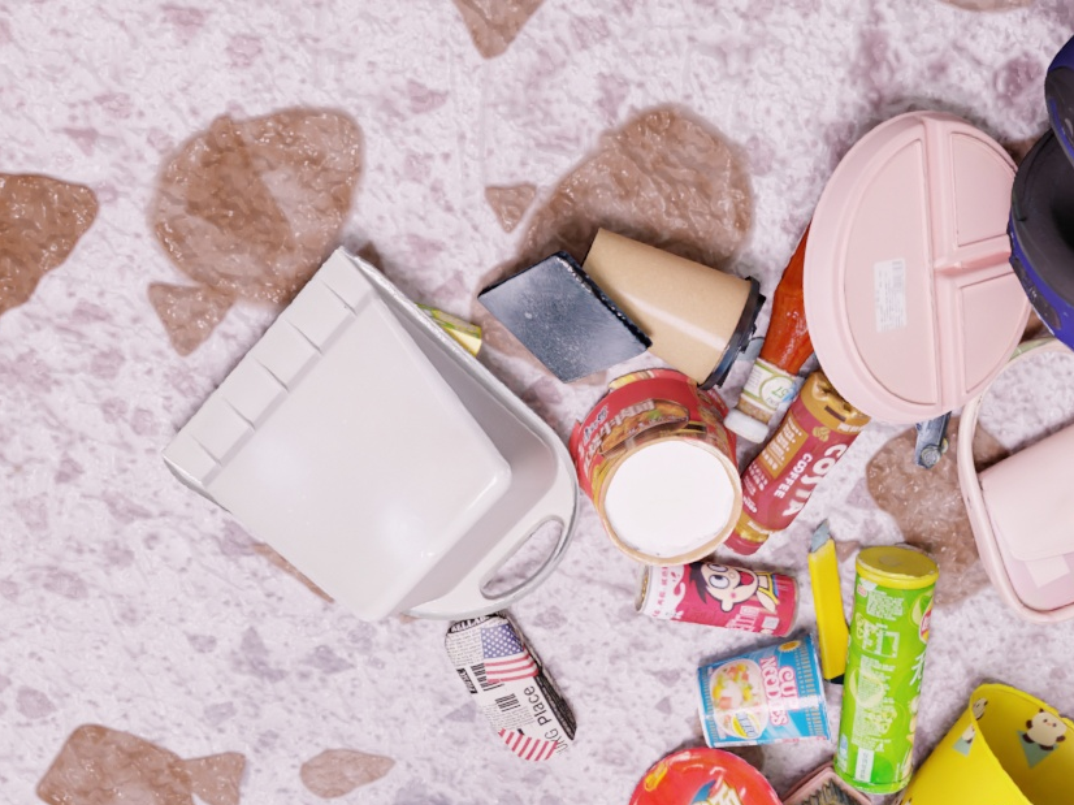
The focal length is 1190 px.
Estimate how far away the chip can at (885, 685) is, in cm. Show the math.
Edges: (900, 544), (871, 794)
Actual size parallel to the image plane ≈ 22.1 cm
Size in pixels = √((900 - 871)² + (794 - 544)²) = 252 px
Depth = focal length · actual size / size in pixels = 1190 · 22.1 / 252 = 104.4 cm
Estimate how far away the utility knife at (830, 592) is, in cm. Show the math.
Edges: (818, 525), (839, 682)
Actual size parallel to the image plane ≈ 14.1 cm
Size in pixels = √((839 - 818)² + (682 - 525)²) = 158 px
Depth = focal length · actual size / size in pixels = 1190 · 14.1 / 158 = 106.2 cm
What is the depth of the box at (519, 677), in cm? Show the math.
Edges: (464, 620), (551, 756)
Actual size parallel to the image plane ≈ 14.1 cm
Size in pixels = √((551 - 464)² + (756 - 620)²) = 161 px
Depth = focal length · actual size / size in pixels = 1190 · 14.1 / 161 = 104.2 cm
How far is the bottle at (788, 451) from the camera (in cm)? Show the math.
Edges: (842, 396), (727, 546)
Actual size parallel to the image plane ≈ 15.1 cm
Size in pixels = √((842 - 727)² + (546 - 396)²) = 189 px
Depth = focal length · actual size / size in pixels = 1190 · 15.1 / 189 = 95.1 cm
